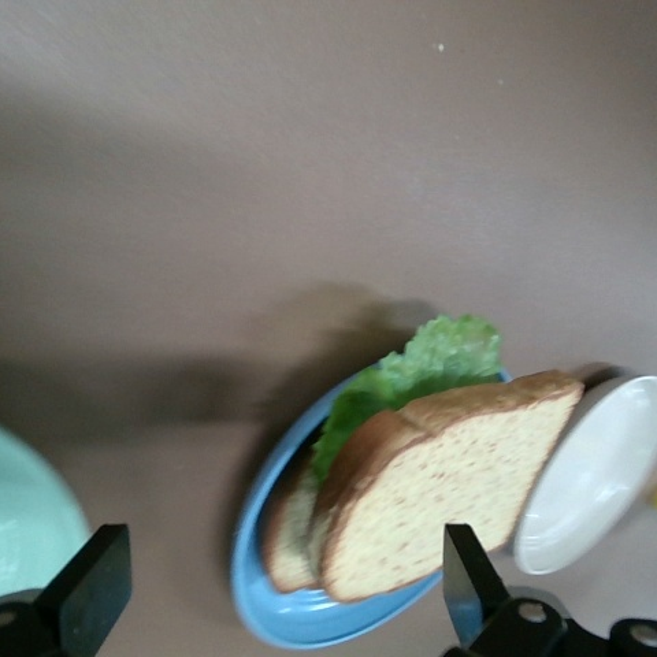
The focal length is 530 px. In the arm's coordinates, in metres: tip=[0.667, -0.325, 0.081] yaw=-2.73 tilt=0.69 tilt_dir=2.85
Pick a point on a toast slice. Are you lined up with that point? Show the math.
Toast slice: at (459, 457)
Going straight down, the gripper lands at: (187, 393)
Gap right in the image: about 0.089 m
Gap up in the image: about -0.023 m
Image right, in the arm's axes = (cos(yaw), sin(yaw)) = (cos(-2.73), sin(-2.73)) = (-0.916, -0.400)
Image up, in the arm's axes = (-sin(yaw), cos(yaw)) = (0.400, -0.916)
Move = gap right * image right + gap up * image up = 0.089 * (-0.916, -0.400) + (-0.023) * (0.400, -0.916) = (-0.091, -0.015) m
Goal = tip + move = (0.667, -0.325) + (-0.091, -0.015) = (0.576, -0.340) m
Distance to move = sqrt((-0.091)^2 + (-0.015)^2) = 0.092 m
Lined up (within 0.02 m)? 0.092 >= 0.02, so no
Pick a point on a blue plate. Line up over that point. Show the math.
Blue plate: at (304, 619)
Going straight down, the gripper lands at: (187, 393)
Gap right in the image: about 0.042 m
Gap up in the image: about -0.174 m
Image right, in the arm's axes = (cos(yaw), sin(yaw)) = (cos(-2.73), sin(-2.73)) = (-0.916, -0.400)
Image up, in the arm's axes = (-sin(yaw), cos(yaw)) = (0.400, -0.916)
Move = gap right * image right + gap up * image up = 0.042 * (-0.916, -0.400) + (-0.174) * (0.400, -0.916) = (-0.108, 0.143) m
Goal = tip + move = (0.667, -0.325) + (-0.108, 0.143) = (0.559, -0.182) m
Distance to move = sqrt((-0.108)^2 + 0.143^2) = 0.179 m
Lined up to begin with (within 0.02 m)? 0.179 >= 0.02, so no
